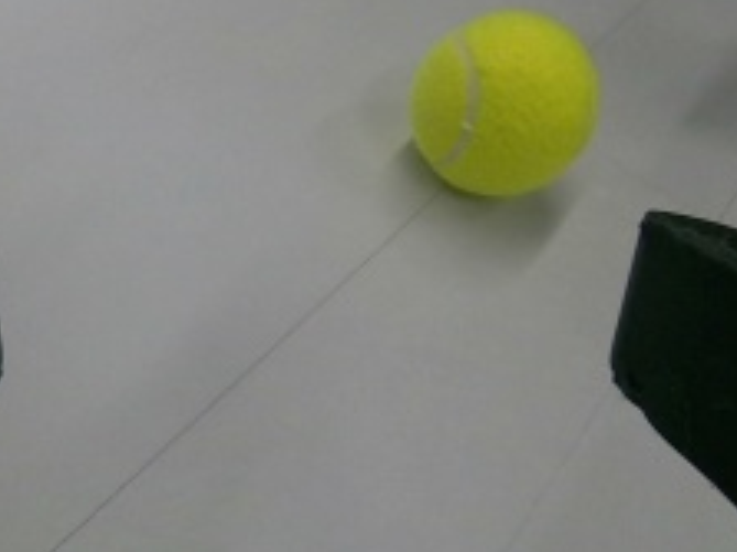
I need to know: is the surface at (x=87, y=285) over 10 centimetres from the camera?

Yes

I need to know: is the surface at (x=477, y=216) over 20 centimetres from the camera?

Yes

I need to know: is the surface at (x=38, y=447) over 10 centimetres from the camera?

Yes

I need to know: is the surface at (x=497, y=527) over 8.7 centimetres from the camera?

Yes

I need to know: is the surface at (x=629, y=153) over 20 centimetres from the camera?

Yes

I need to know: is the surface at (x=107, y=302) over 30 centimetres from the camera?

No

